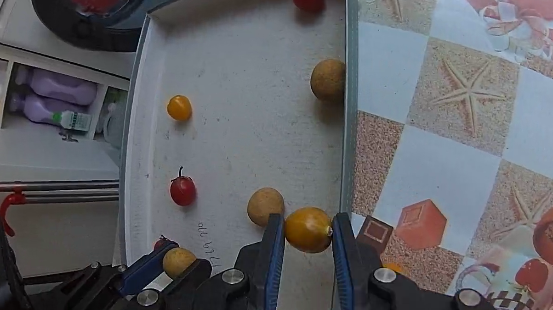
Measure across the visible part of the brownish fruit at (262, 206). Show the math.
True size ≈ 2.5 cm
Endpoints: (249, 217), (280, 194)
Apparent size = √((280 − 249)² + (217 − 194)²) = 39 px
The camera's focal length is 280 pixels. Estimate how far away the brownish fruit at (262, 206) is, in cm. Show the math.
Depth = focal length × true size ÷ apparent size = 280 × 2.5 ÷ 39 = 17.9 cm
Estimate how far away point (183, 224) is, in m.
0.23
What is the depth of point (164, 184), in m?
0.24
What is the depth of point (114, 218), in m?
0.58
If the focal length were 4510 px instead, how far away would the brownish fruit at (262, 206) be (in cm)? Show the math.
Depth = focal length × true size ÷ apparent size = 4510 × 2.5 ÷ 39 = 289.1 cm
